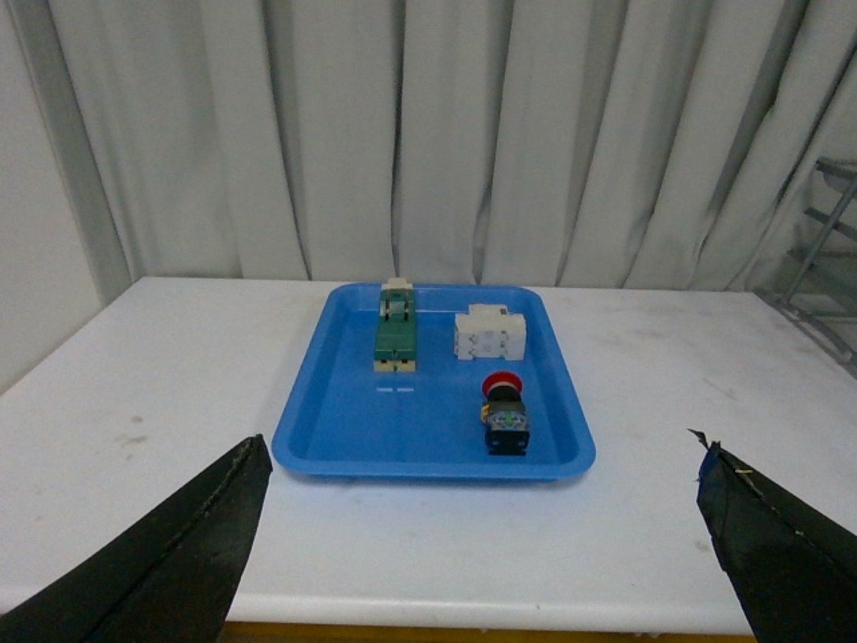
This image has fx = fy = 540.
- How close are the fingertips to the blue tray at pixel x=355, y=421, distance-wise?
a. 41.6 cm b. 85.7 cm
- a
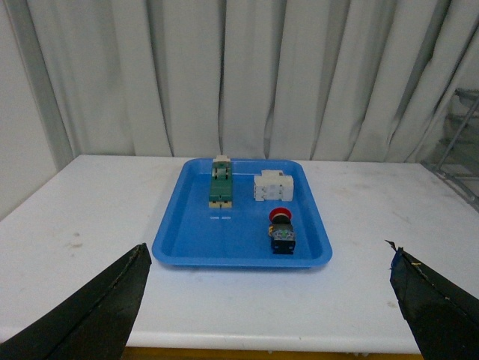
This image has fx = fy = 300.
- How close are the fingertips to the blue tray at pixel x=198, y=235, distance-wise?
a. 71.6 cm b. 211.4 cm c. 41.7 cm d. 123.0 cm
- c
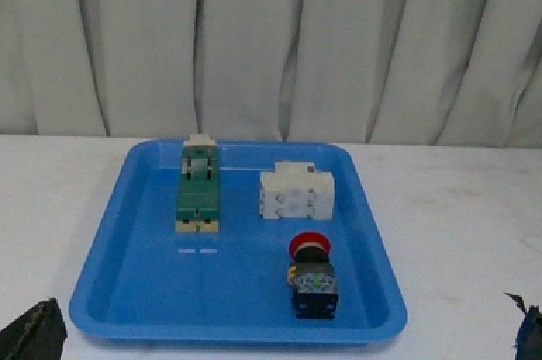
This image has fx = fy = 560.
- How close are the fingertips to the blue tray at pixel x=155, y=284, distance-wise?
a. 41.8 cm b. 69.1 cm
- a
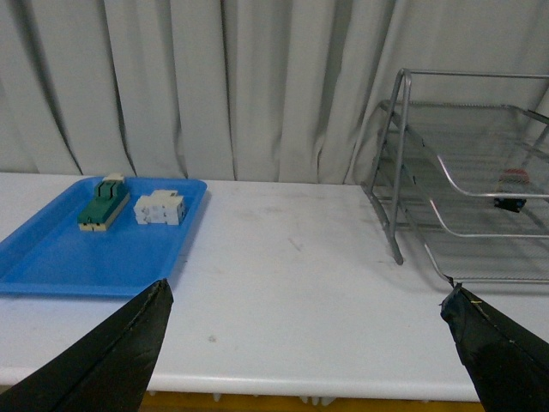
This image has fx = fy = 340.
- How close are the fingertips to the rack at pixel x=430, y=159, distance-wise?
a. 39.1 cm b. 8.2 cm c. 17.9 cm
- a
